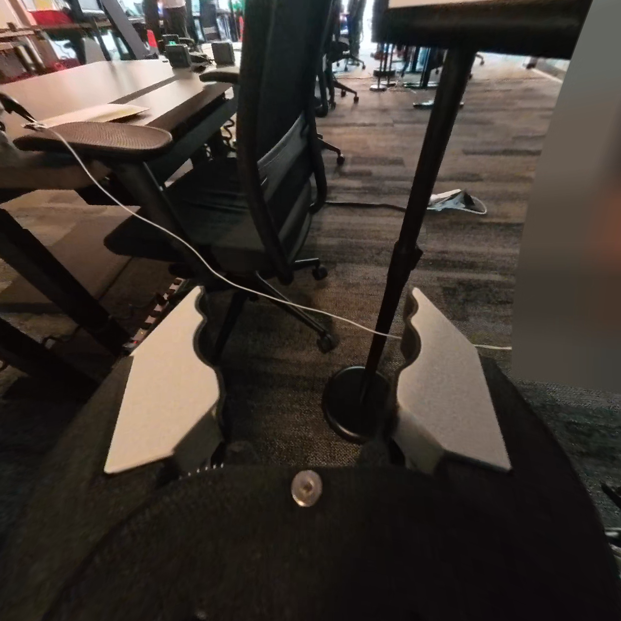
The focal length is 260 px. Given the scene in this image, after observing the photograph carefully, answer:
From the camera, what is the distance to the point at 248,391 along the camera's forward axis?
87.9 centimetres

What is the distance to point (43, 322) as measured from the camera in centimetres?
110.3

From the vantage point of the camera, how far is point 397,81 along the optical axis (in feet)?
13.15

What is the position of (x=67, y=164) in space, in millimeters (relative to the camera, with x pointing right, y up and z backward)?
(-369, 222, -396)

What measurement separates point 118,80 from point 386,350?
1.29m

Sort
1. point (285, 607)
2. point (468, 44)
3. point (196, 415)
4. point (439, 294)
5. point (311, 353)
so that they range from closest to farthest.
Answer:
point (285, 607) → point (196, 415) → point (468, 44) → point (311, 353) → point (439, 294)

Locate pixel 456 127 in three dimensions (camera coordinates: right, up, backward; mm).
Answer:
(1449, 1811, -2579)

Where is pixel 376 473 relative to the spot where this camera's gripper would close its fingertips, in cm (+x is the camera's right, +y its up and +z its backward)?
(1.3, -4.8, 10.0)

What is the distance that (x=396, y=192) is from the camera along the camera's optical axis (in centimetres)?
177.0

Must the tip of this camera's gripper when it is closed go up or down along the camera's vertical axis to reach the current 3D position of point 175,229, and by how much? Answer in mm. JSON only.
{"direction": "up", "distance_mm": 137}

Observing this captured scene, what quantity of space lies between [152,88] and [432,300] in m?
1.21

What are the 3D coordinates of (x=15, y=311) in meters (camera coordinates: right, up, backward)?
(-1.300, -0.005, -1.149)

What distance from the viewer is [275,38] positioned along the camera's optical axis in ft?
1.24

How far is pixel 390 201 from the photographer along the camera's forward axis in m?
1.69

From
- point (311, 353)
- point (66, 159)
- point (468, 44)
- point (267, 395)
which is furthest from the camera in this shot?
point (311, 353)

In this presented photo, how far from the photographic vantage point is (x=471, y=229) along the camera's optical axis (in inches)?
57.46

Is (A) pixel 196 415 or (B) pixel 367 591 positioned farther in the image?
(A) pixel 196 415

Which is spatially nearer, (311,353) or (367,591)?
(367,591)

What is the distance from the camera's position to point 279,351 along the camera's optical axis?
3.196ft

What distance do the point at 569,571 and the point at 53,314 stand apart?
5.206 feet

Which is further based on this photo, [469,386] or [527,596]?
[469,386]

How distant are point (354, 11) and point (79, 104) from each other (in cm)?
410.0

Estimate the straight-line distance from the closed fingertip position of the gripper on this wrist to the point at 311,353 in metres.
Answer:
0.83

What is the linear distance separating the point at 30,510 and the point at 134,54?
2372 mm

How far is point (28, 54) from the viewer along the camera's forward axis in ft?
12.29

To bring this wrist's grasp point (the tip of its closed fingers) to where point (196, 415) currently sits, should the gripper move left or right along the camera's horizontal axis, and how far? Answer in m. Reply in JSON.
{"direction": "left", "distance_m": 0.029}

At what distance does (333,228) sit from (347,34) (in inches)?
144.18
